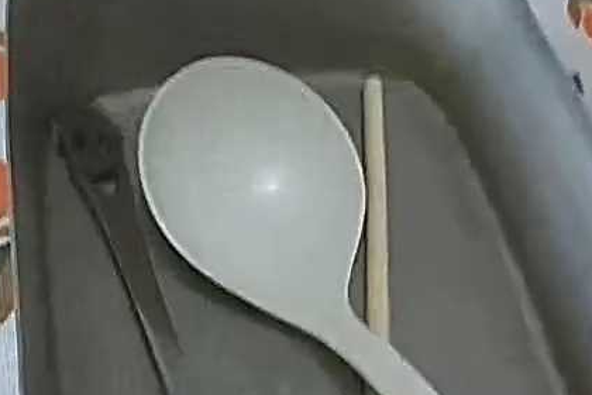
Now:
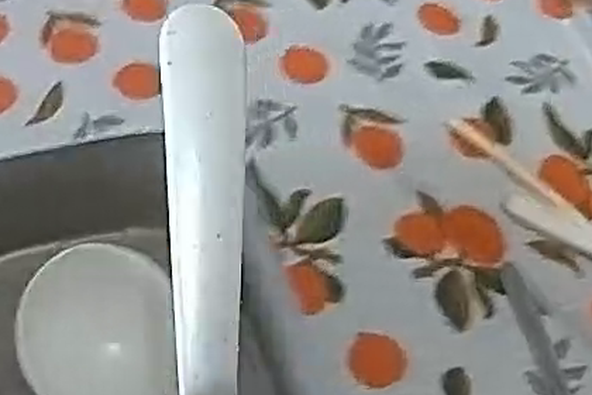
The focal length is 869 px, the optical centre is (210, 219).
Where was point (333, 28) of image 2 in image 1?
out of view
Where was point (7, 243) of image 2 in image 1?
[187, 60]
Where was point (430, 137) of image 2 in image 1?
out of view
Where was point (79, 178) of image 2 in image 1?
out of view
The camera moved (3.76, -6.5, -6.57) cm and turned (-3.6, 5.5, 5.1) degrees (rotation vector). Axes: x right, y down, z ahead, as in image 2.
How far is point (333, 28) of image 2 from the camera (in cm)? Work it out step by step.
Same point in image 1: out of view, so can't triangulate
Estimated depth ≈ 38.5 cm
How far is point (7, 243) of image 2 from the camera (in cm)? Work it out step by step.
Same point in image 1: (187, 60)
Lens distortion: small
With the camera's turn undone = (187, 60) rotated by (3.6, -5.5, -5.1) degrees = (85, 8)
Shift in y = 8 − 243 = -235 px
Pixels from centre = 8 − 219 = -211 px
Depth = (focal length × move down − pixels from centre × move ahead) / shift = (869 × (-6.5) − (-211) × (-6.57)) / (-235) = (-5648.5 − 1386.27) / (-235) = -7034.77 / (-235) = 29.9 cm
